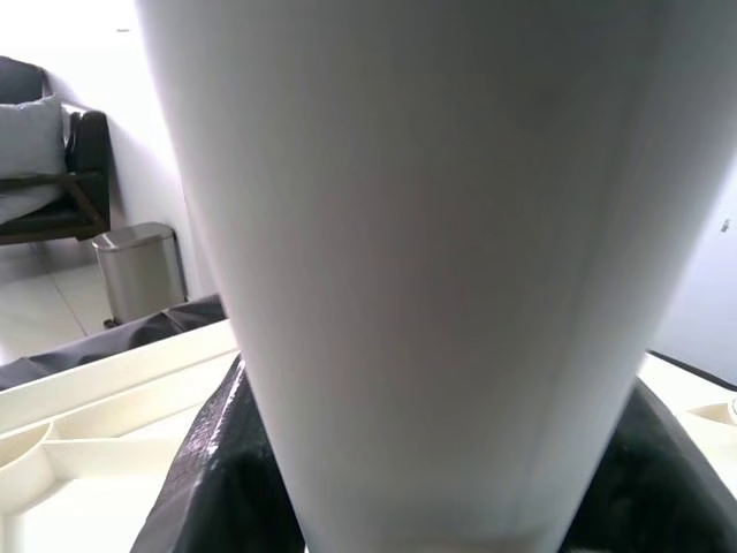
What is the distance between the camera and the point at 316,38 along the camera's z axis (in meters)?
0.036

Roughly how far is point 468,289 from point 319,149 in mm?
19

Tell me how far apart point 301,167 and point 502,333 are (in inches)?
1.03

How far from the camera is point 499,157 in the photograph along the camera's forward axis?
3.9 centimetres

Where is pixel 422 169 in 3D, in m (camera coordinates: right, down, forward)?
(0.004, -0.008, 0.039)

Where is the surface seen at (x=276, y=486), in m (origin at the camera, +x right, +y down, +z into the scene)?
(-0.012, 0.029, 0.062)

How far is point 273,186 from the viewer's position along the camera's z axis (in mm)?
43

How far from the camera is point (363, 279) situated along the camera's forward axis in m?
0.045

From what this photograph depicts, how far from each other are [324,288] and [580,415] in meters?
0.037

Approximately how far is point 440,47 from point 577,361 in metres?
0.037

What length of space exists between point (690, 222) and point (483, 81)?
29 mm

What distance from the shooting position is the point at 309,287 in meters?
0.047

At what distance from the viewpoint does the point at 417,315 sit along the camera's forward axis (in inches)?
1.83

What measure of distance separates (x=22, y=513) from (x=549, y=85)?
1.038 feet

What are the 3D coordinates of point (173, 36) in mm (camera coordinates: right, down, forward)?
(-17, -21, 41)

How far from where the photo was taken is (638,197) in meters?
0.043

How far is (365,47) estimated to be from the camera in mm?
36

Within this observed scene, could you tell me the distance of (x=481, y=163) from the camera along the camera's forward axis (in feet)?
0.127
